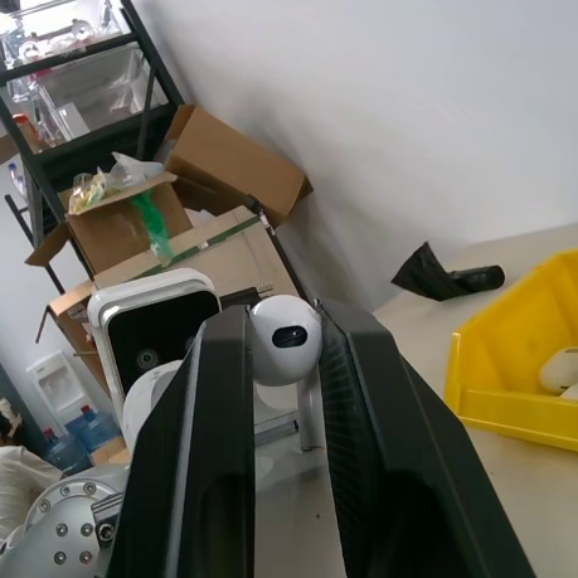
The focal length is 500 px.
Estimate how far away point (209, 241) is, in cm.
110.8
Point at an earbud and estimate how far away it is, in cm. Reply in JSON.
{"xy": [285, 336], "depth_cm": 9.6}
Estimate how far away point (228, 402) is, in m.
0.065
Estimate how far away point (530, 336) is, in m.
0.411
